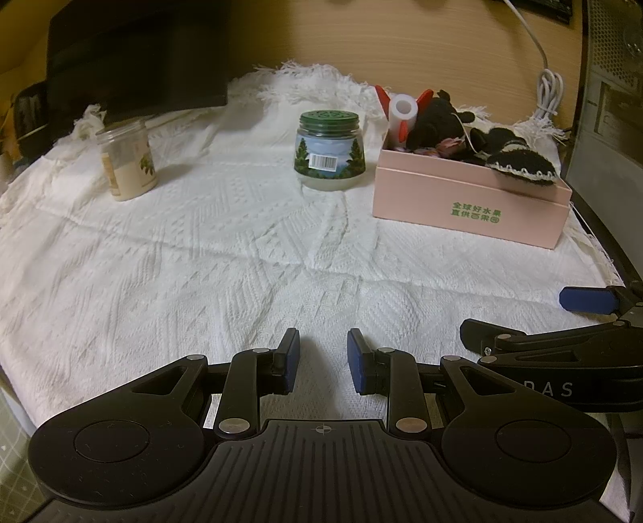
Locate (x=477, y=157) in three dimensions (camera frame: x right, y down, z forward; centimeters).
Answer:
(17.5, -12.0, 29.6)

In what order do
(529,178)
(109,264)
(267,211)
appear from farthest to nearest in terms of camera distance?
(267,211) > (109,264) > (529,178)

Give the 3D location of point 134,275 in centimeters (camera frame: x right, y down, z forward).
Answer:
(-15.8, 1.0, 21.5)

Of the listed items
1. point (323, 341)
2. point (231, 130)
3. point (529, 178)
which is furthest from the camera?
point (231, 130)

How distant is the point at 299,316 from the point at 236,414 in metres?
0.124

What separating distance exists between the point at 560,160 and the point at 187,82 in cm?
62.3

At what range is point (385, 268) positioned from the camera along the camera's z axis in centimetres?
22.4

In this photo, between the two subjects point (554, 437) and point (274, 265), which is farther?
point (274, 265)

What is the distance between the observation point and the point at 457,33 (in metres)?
0.335

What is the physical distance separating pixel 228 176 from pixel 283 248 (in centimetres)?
18.7

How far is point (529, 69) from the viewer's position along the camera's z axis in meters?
0.321

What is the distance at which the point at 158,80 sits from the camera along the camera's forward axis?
1.347ft

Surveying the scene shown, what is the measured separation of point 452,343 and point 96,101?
80.3cm

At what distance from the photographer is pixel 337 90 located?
417 mm

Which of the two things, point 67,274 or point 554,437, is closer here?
point 554,437

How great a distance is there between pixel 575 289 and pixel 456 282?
0.102 metres

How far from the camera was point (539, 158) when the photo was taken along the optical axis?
0.197 meters

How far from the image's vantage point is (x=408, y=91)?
42.5cm

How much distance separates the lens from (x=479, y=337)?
0.154m

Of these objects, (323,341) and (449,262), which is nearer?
(323,341)

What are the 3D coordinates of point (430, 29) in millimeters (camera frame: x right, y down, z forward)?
(170, -373, 348)

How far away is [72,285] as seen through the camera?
0.663 ft

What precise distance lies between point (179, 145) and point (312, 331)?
0.451 m
